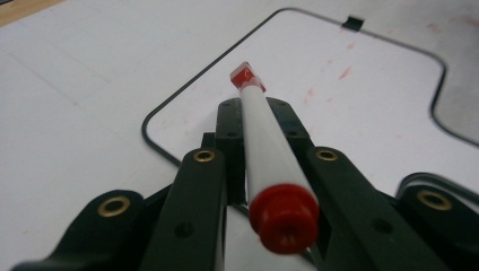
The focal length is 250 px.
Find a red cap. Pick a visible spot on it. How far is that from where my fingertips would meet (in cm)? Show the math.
Where the fingertips would meet: pixel (250, 125), depth ≈ 10.8 cm
Red cap: pixel (284, 208), depth ≈ 5.7 cm
Ahead = object depth − fingertip depth = 5.7 − 10.8 = -5.1 cm
Right of the fingertips ≈ 0.6 cm
Down from the fingertips ≈ 2.1 cm
Total distance = √(ahead² + right² + down²) = √((-5.1)² + 0.6² + 2.1²) = 5.5 cm
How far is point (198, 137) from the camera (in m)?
0.162
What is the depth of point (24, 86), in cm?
19.5
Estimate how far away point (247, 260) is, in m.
0.122
